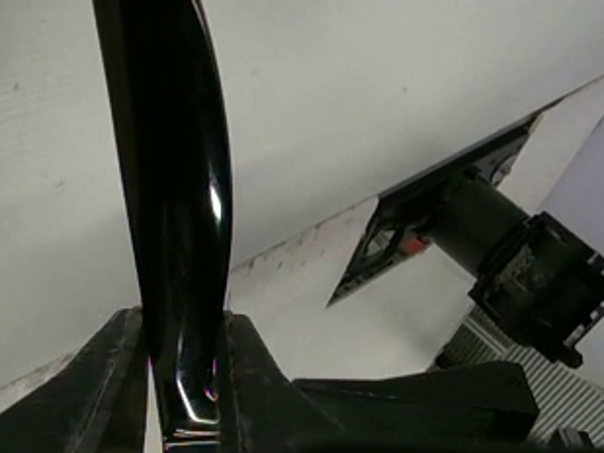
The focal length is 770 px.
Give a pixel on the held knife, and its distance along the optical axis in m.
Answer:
(174,112), 0.112 m

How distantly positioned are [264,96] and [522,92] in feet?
1.043

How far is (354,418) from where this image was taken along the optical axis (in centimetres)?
22.1

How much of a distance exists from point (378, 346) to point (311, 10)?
566 millimetres

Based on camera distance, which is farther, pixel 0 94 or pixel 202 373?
pixel 0 94

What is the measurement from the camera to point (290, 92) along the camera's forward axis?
0.351 metres

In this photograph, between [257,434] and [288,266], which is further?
[288,266]

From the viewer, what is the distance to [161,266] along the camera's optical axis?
0.397 ft

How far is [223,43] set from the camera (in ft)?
0.960

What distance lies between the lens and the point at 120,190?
0.307 meters

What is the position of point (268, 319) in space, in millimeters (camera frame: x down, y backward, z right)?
(65, -534, -24)

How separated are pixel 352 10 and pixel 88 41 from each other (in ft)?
0.465

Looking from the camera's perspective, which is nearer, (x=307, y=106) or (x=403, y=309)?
(x=307, y=106)

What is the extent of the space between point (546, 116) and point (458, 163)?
13.4 cm

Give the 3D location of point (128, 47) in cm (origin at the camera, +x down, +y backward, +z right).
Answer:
(-2.5, -10.7, -2.5)

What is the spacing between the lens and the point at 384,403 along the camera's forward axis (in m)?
0.227

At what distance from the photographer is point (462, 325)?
3.512ft

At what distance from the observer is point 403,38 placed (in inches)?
15.60
